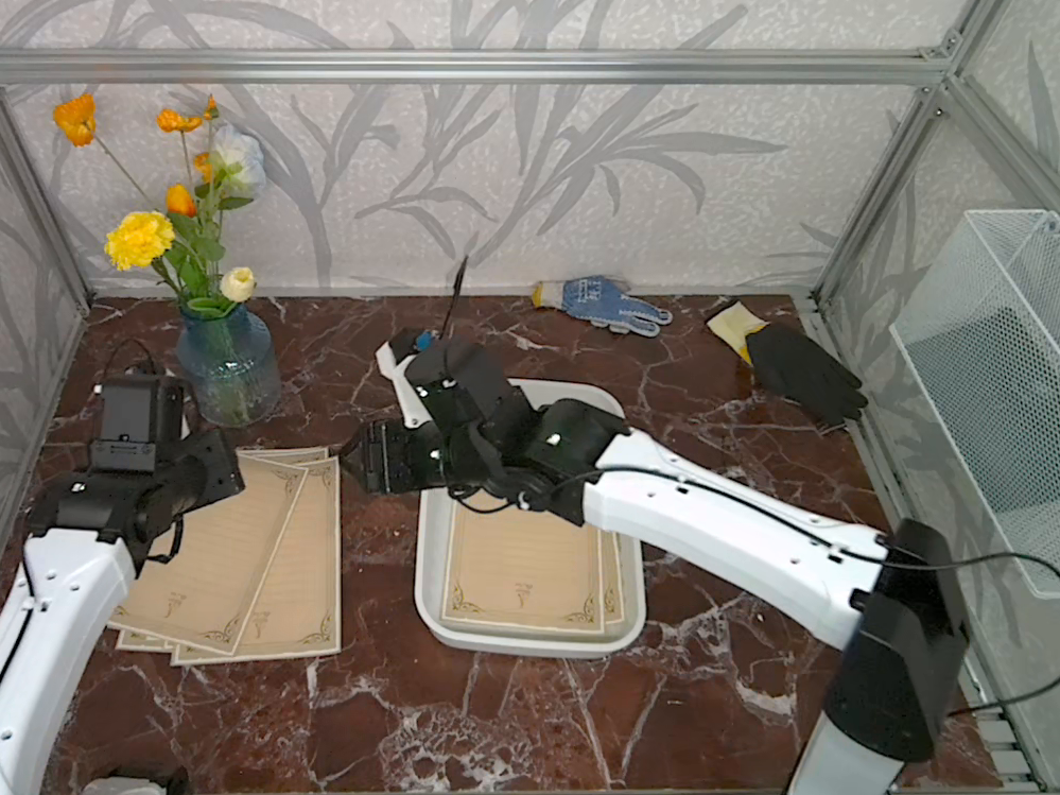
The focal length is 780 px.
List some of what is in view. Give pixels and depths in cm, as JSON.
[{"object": "blue dotted work glove", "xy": [589, 298], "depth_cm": 120.3}, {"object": "glass vase with flowers", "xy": [231, 369], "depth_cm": 100.0}]
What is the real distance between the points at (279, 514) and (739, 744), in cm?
57.7
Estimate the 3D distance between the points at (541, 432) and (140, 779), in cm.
44.6
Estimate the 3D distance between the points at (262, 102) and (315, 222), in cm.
20.6
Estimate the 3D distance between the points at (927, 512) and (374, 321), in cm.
80.8
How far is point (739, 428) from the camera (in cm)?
108.0
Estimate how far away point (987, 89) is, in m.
0.93
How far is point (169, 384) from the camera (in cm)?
63.2
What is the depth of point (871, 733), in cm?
48.3
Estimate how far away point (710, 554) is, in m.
0.51
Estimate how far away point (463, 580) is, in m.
0.93
